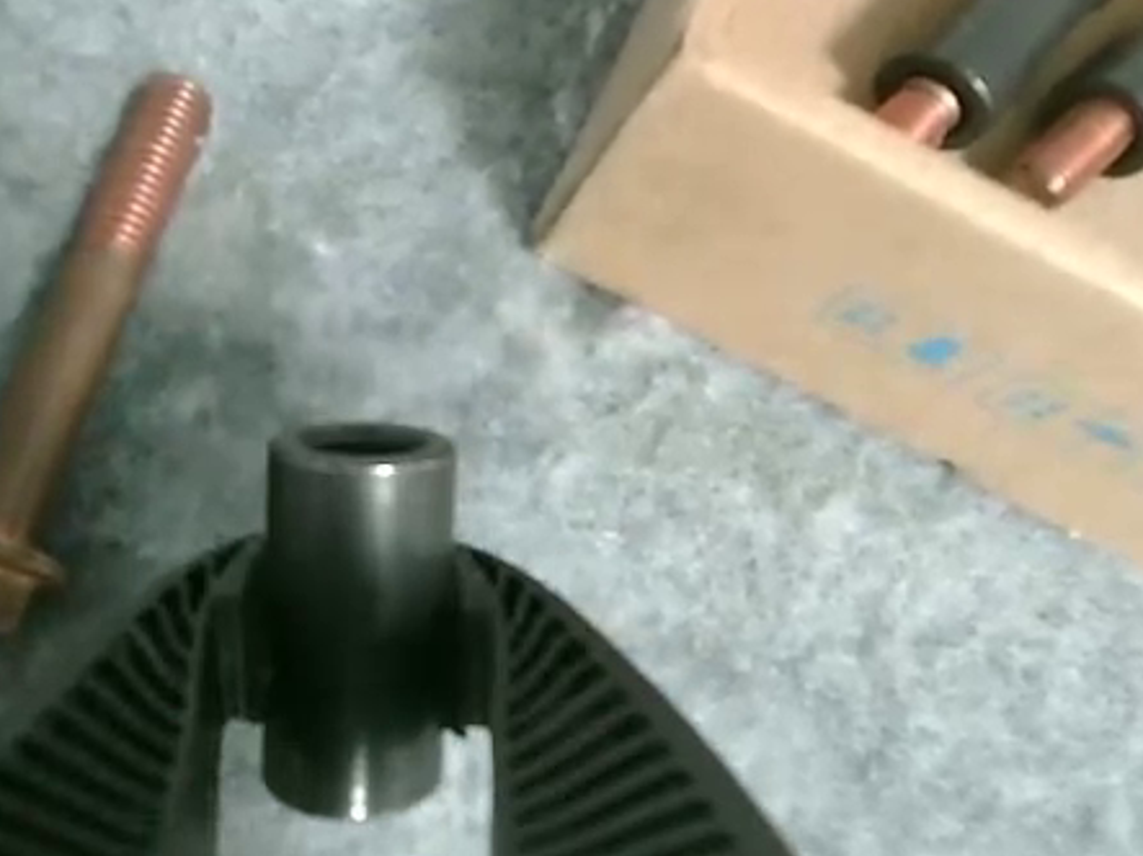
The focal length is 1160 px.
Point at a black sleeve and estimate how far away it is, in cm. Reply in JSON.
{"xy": [359, 560], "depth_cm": 10.9}
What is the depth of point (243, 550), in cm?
11.9
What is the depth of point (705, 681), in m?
0.145
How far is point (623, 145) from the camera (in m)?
0.126
